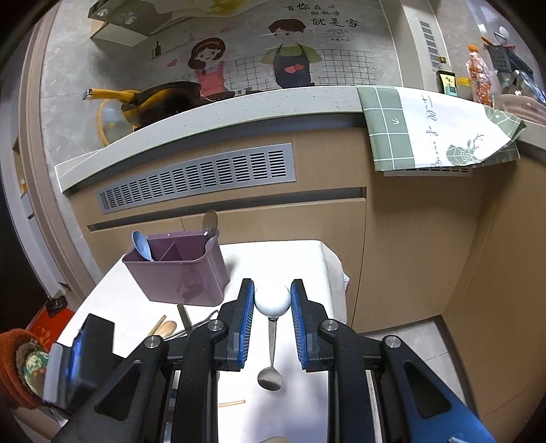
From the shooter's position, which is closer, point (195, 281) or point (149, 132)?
point (195, 281)

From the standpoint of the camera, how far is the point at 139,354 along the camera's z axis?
5.4 cm

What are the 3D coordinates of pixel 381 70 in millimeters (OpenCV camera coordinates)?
(520, -761, 672)

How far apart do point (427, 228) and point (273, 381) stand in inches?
20.77

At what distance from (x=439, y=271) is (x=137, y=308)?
818 mm

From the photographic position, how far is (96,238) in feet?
1.864

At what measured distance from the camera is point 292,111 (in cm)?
33.7

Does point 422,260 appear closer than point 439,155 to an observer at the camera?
No

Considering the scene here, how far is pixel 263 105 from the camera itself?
1.105ft

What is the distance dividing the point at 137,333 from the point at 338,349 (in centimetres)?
38.1

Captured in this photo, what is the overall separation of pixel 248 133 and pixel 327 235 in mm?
286

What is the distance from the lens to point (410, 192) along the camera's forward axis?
1.324 feet

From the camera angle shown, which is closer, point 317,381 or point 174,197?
point 317,381

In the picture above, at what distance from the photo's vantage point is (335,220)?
0.456m

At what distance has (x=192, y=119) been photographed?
1.168 ft

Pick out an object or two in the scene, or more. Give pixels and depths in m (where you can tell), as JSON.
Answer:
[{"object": "metal spoon", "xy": [270, 354]}, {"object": "blue spoon", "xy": [141, 245], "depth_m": 0.365}, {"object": "purple organizer", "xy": [180, 266], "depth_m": 0.299}]

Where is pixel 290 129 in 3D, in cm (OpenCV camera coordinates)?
(3.8, -20.0, 37.7)

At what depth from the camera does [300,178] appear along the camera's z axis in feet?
1.387
